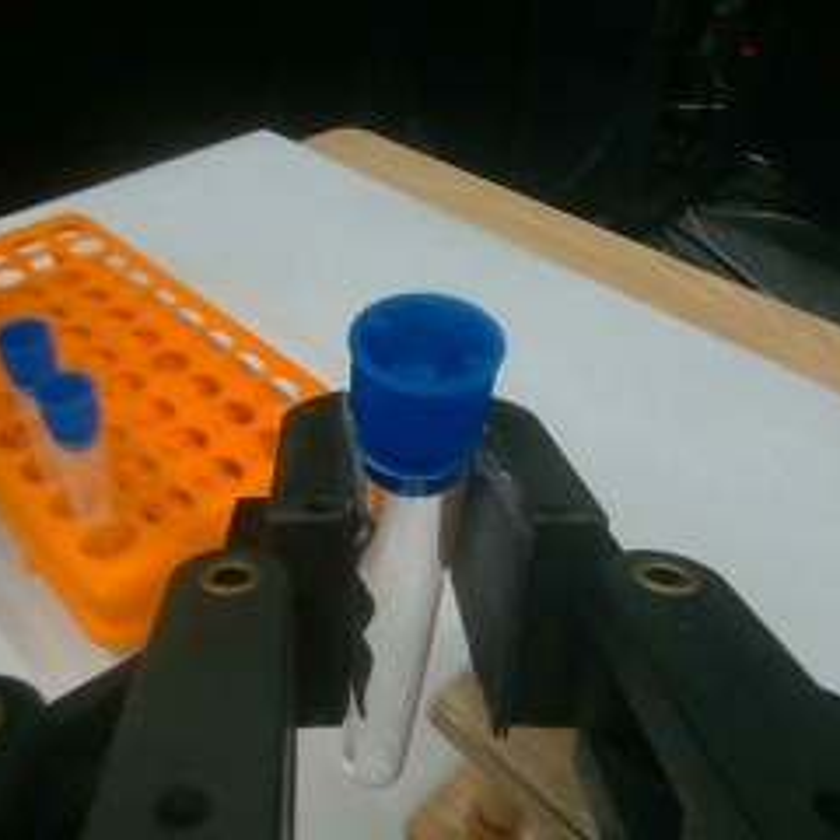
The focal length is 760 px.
Compare the depth of the orange rack located at (x=197, y=386) and the blue cap located at (x=425, y=337); which is closer to the camera? Tell me briefly.
=> Going with the blue cap.
Any idea how wide the blue cap located at (x=425, y=337) is in centimeters? Tell me briefly.
=> My estimate is 1.3 cm.
distance camera the blue-capped test tube located at (x=68, y=390)
In centimeters, please. Tell me briefly.
=> Roughly 20.0 cm from the viewpoint.
What is the longest dimension of the blue cap located at (x=425, y=337) in centimeters? Tell me briefly.
=> Best guess, 2.0 cm.
